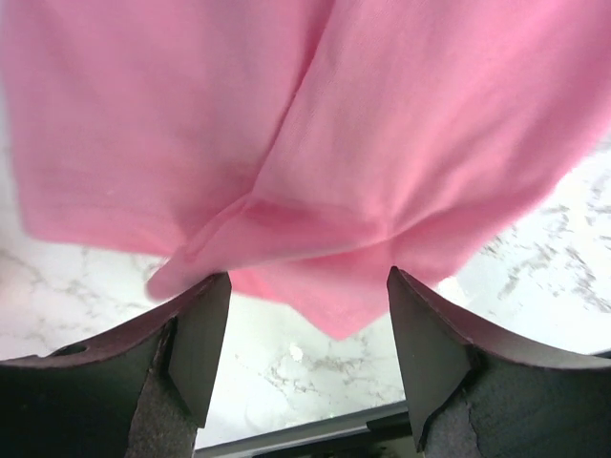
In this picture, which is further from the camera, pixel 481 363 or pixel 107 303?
pixel 107 303

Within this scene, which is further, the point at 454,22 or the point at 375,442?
the point at 375,442

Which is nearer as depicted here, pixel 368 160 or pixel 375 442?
pixel 368 160

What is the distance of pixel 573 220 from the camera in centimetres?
17.2

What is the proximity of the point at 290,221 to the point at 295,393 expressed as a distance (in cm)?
19.6

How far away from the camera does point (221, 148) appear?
14.9 cm

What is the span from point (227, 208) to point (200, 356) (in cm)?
7.2

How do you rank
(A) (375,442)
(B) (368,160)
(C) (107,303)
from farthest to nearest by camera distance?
(A) (375,442)
(C) (107,303)
(B) (368,160)

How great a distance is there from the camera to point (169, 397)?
0.087 meters

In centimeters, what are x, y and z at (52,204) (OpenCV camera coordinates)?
(-11.3, -1.1, 16.2)

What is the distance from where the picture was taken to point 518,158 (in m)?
0.144

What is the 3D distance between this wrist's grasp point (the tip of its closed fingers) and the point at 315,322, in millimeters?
66

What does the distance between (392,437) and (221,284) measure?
0.900ft

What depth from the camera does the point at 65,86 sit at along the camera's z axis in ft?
0.444

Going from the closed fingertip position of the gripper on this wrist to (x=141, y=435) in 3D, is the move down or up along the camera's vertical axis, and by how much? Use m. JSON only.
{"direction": "down", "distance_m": 0.023}

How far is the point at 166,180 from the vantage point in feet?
0.526

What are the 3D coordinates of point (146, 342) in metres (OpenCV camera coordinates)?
(-0.035, 0.024, 0.079)

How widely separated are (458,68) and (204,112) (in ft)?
0.298

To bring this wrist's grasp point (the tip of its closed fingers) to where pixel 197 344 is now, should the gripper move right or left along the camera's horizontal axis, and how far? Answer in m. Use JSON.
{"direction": "left", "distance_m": 0.031}

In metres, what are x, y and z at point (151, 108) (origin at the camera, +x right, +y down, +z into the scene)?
(-0.061, -0.046, 0.141)

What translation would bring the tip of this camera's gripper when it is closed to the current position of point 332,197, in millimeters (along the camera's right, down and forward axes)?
(10, -32, 3)

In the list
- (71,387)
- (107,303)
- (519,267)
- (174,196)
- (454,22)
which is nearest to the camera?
(71,387)

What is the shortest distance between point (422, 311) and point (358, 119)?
0.069 meters

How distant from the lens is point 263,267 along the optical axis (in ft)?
0.584

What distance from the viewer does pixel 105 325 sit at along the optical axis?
0.246 meters

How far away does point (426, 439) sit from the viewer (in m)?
0.102

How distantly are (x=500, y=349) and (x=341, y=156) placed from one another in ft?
0.292
